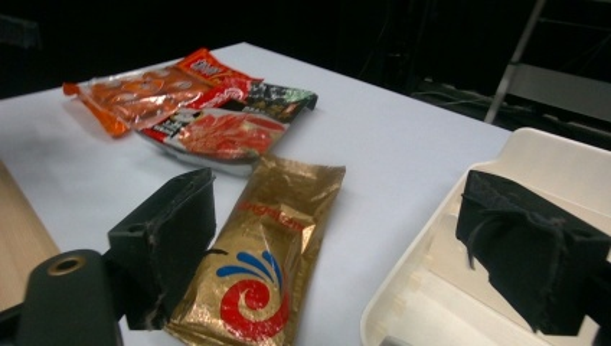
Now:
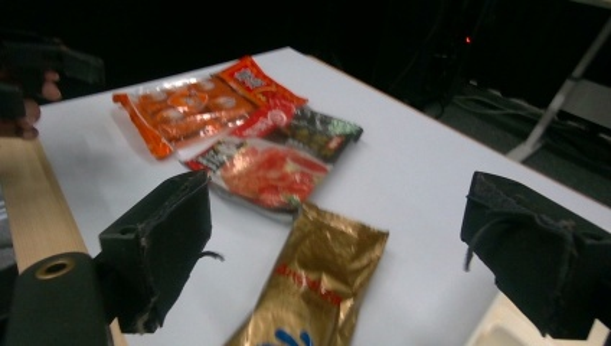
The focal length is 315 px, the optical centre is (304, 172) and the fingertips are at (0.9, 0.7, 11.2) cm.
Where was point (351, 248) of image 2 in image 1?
[310, 187]
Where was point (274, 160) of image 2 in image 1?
[231, 123]
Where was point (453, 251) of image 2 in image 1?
[409, 186]
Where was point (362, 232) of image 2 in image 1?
[320, 173]
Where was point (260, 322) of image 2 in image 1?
[222, 248]
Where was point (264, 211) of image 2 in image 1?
[222, 164]
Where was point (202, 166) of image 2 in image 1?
[159, 133]
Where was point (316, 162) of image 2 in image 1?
[273, 122]
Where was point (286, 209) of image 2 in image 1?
[244, 159]
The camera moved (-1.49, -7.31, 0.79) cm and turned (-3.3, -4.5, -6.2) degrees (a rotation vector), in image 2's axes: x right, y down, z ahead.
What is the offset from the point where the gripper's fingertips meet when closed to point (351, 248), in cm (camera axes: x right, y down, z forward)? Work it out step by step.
Match in image 1: (310, 187)
Lens distortion: small
With the camera's turn undone = (310, 187) rotated by (3.3, 4.5, 6.2) degrees = (334, 171)
Shift in y = 171 - 248 = -77 px
Pixels from centre = 171 - 172 = -1 px
Depth = (focal length × move down - pixels from centre × move ahead) / shift = (315 × (-7.31) - (-1) × 0.79) / (-77) = (-2302.65 - (-0.79)) / (-77) = -2301.86 / (-77) = 29.9 cm
Right of the camera = (x - centre x) × depth / focal length = (351 - 304) × 29.9 / 315 = 4.5 cm
Down from the camera = (y - centre y) × depth / focal length = (248 - 172) × 29.9 / 315 = 7.2 cm
From the fingertips = (right, down, depth) - fingertips = (4.5, 7.2, 29.9) - (0.9, 0.7, 11.2) = (3.6, 6.5, 18.7) cm
Between the fingers? no
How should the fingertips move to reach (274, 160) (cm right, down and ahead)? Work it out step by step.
Match in image 1: (231, 123)
Lens distortion: small
With the camera's turn undone = (231, 123) rotated by (3.3, 4.5, 6.2) degrees = (263, 99)
Shift in y = 99 - 160 = -61 px
Pixels from centre = 99 - 172 = -73 px
Depth = (focal length × move down - pixels from centre × move ahead) / shift = (315 × (-7.31) - (-73) × 0.79) / (-61) = (-2302.65 - (-57.67)) / (-61) = -2244.98 / (-61) = 36.8 cm
Right of the camera = (x - centre x) × depth / focal length = (274 - 304) × 36.8 / 315 = -3.5 cm
Down from the camera = (y - centre y) × depth / focal length = (160 - 172) × 36.8 / 315 = -1.4 cm
From the fingertips = (right, down, depth) - fingertips = (-3.5, -1.4, 36.8) - (0.9, 0.7, 11.2) = (-4.4, -2.1, 25.6) cm
Between the fingers? no
